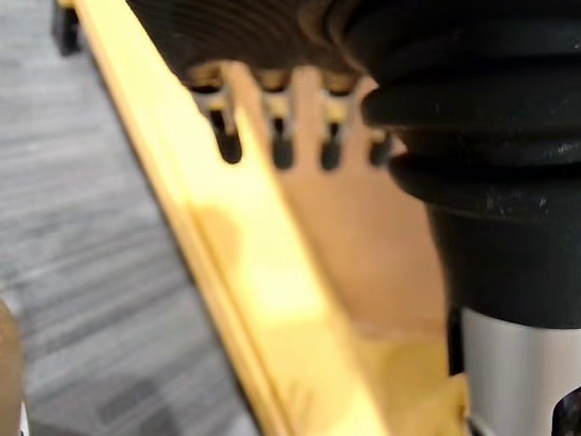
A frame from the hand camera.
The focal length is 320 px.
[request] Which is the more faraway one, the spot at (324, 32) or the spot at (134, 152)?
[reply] The spot at (134, 152) lies farther out.
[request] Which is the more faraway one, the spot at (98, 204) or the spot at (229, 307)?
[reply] The spot at (98, 204) lies farther out.
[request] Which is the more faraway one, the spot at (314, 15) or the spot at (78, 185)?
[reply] The spot at (78, 185) lies farther out.
